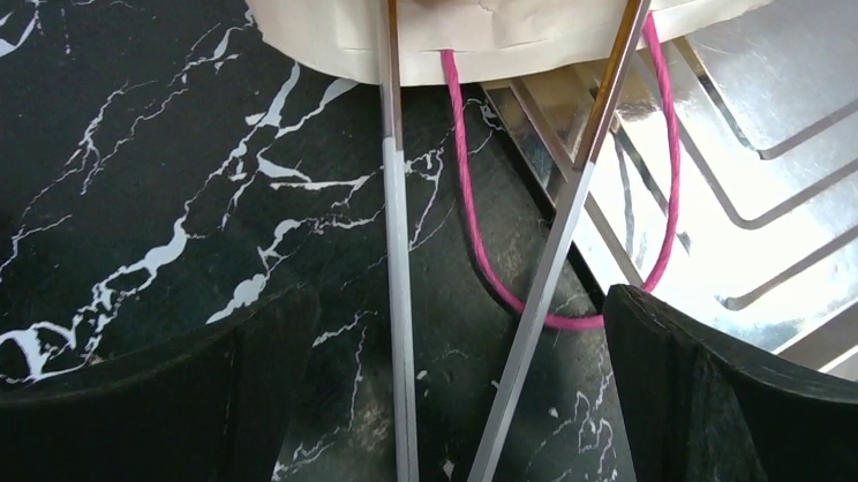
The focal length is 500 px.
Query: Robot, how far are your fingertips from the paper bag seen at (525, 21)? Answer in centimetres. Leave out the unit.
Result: 10.4
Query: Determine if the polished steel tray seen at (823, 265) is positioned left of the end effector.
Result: No.
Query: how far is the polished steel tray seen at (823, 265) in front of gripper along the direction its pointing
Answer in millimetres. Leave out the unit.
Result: 33
